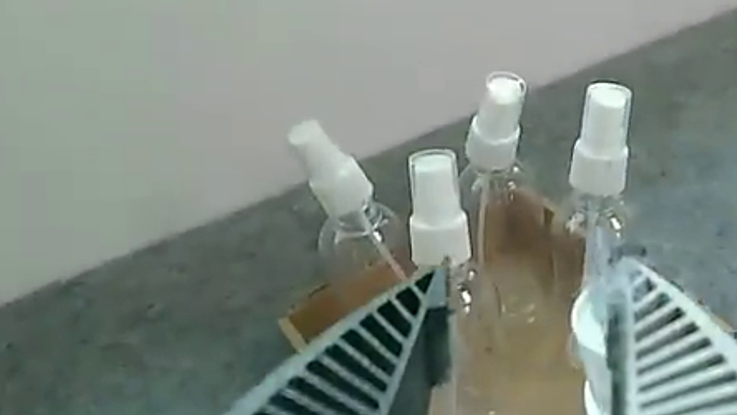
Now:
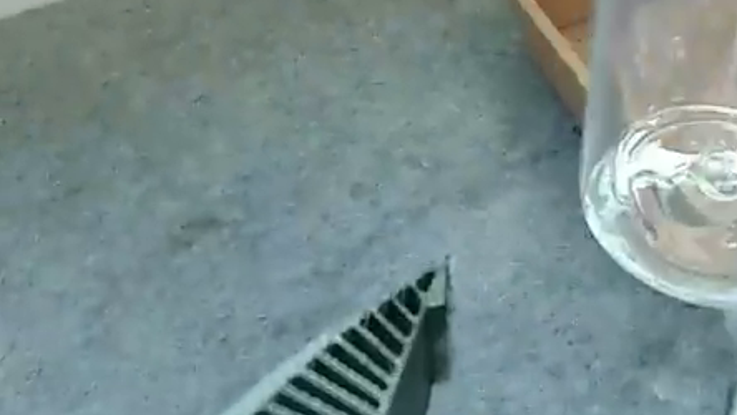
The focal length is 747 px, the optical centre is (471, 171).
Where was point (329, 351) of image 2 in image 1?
on the gripper
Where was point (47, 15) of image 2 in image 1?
out of view
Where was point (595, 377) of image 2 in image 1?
out of view
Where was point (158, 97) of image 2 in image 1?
out of view
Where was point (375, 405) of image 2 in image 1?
on the gripper
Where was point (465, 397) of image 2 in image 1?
out of view
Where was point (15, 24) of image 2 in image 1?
out of view
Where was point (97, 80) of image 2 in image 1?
out of view
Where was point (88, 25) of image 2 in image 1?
out of view
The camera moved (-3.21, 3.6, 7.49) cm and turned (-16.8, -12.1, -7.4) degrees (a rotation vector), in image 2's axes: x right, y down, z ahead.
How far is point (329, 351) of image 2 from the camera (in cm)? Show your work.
Match in image 1: it moves with the camera, so can't triangulate
Depth: about 10.8 cm
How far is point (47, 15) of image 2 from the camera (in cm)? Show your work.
Match in image 1: out of view, so can't triangulate
Depth: about 43.9 cm
